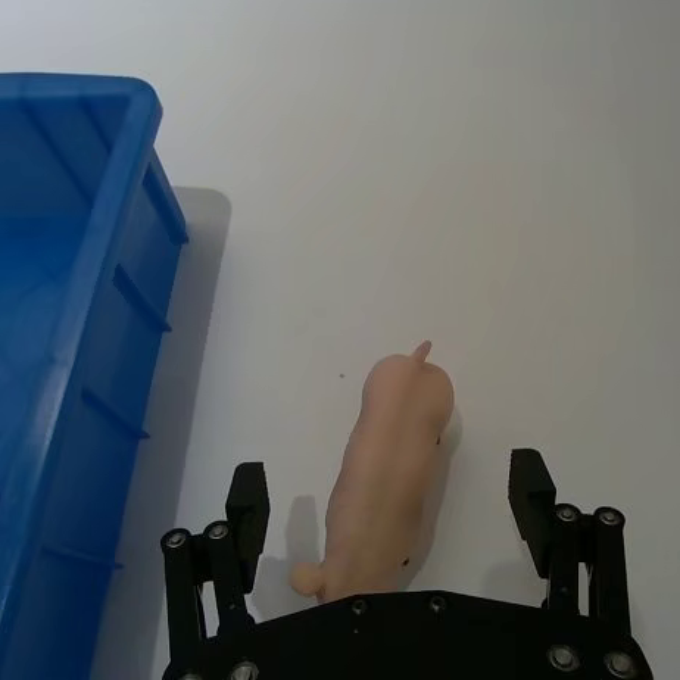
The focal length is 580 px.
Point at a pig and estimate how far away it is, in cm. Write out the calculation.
Location: (408, 399)
Edges: (343, 459), (428, 492)
Apparent span = √((428 − 343)² + (492 − 459)²) = 91 px
Real span ≈ 2.8 cm
Depth = focal length × real span / apparent span = 580 × 2.8 / 91 = 17.8 cm
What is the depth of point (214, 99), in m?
0.314
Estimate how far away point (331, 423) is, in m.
0.226
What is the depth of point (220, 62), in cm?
32.8
